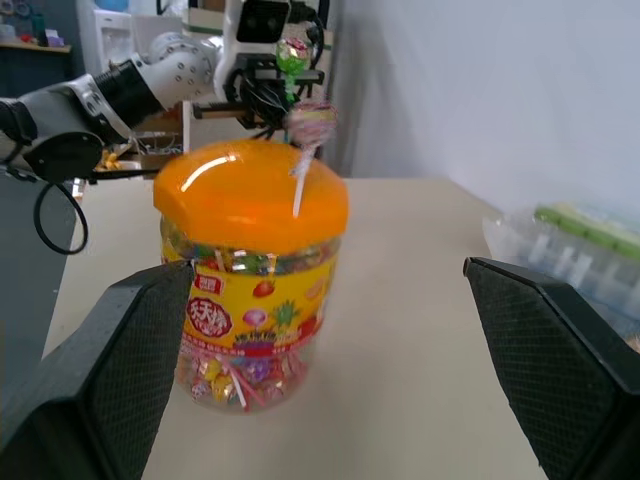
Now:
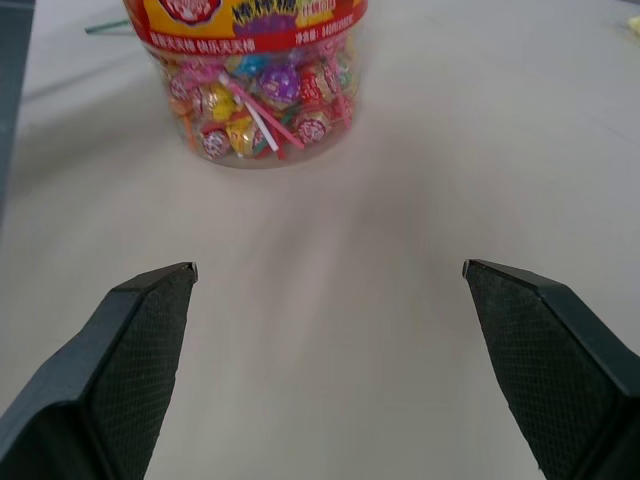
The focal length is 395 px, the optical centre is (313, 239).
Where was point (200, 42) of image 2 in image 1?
[209, 345]
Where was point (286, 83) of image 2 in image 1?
[260, 369]
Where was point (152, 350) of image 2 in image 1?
on the gripper
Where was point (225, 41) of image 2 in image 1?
[226, 348]
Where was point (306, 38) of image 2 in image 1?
[278, 351]
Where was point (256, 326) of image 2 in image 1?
out of view
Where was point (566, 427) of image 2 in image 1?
on the gripper
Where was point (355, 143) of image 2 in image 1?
[305, 401]
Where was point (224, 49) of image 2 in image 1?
[224, 352]
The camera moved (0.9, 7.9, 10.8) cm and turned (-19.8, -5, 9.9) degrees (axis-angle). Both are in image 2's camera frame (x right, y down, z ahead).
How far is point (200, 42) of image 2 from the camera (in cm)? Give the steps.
In image 1: (209, 345)
Lens distortion: small
Corrected for the turn = (209, 345) rotated by (19.8, 5, -9.9) degrees = (255, 218)
Disparity in y = 218 - 42 = 176 px
Pixels from centre = 218 - 239 = -21 px
Depth = (focal length * move down - pixels from centre * move ahead) / disparity = (395 * 7.9 - (-21) * 10.8) / 176 = (3120.5 - (-226.8)) / 176 = 3347.3 / 176 = 19.0 cm
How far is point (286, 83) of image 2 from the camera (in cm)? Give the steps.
In image 1: (260, 369)
Lens distortion: small
Corrected for the turn = (260, 369) rotated by (19.8, 5, -9.9) degrees = (307, 232)
Disparity in y = 232 - 83 = 149 px
Pixels from centre = 232 - 239 = -7 px
Depth = (focal length * move down - pixels from centre * move ahead) / disparity = (395 * 7.9 - (-7) * 10.8) / 149 = (3120.5 - (-75.6)) / 149 = 3196.1 / 149 = 21.5 cm
